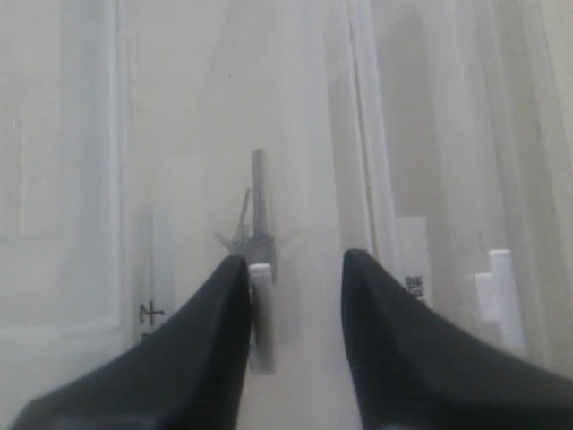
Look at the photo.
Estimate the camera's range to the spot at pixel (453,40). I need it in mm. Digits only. 196
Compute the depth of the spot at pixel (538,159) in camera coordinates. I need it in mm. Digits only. 162
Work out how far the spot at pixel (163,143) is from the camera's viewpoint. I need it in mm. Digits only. 166
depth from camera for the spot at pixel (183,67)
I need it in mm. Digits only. 172
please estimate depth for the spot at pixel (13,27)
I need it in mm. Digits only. 156
